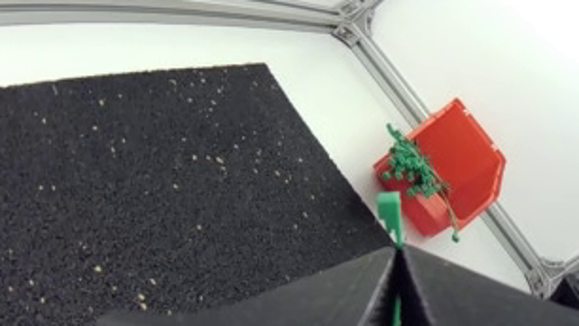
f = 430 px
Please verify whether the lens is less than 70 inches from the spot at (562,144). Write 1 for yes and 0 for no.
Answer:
1
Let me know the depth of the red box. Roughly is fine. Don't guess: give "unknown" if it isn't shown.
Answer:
28 inches
